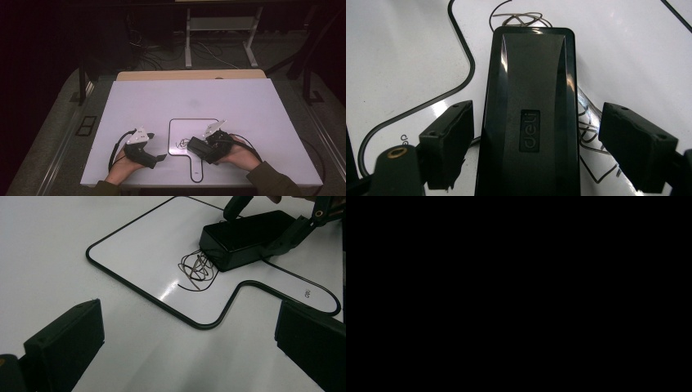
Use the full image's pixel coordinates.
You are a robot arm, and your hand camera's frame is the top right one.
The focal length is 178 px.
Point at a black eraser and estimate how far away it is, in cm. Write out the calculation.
Location: (531, 101)
Edges: (484, 110), (577, 110)
Span in the image = 577 - 484 = 93 px
Real span ≈ 4.8 cm
Depth = focal length * real span / span in the image = 178 * 4.8 / 93 = 9.2 cm
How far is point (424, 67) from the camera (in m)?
0.138
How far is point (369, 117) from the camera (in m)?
0.128
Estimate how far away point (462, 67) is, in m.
0.136
